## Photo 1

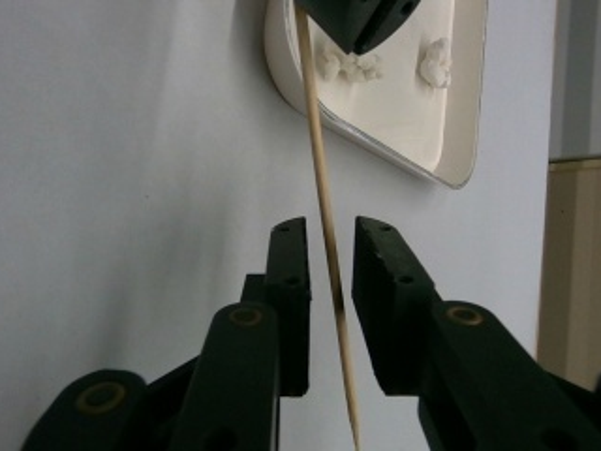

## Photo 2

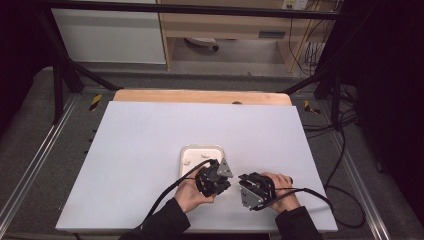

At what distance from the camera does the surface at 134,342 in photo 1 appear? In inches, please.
It's roughly 4.2 inches from the lens.
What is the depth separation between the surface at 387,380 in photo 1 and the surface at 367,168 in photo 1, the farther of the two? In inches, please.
Looks like 4.2 inches.
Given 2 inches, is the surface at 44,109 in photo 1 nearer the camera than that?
No
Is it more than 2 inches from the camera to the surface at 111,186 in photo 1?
Yes
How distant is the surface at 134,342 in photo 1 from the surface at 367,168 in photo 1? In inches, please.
roughly 4.8 inches
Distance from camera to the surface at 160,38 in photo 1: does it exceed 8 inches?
No
